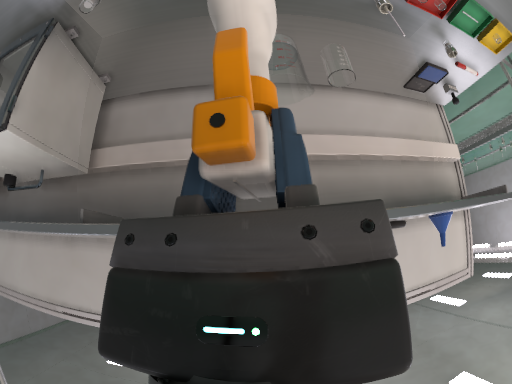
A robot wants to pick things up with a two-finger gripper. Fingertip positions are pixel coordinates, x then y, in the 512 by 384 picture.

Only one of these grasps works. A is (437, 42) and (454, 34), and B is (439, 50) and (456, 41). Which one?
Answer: B

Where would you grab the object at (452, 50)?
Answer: [[441, 50], [455, 42]]

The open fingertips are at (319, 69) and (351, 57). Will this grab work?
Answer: Yes

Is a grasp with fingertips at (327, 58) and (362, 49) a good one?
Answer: No

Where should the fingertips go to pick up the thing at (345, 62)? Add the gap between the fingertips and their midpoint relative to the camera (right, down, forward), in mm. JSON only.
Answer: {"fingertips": [[320, 67], [353, 59]], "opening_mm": 86, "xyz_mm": [193, -307, 460]}

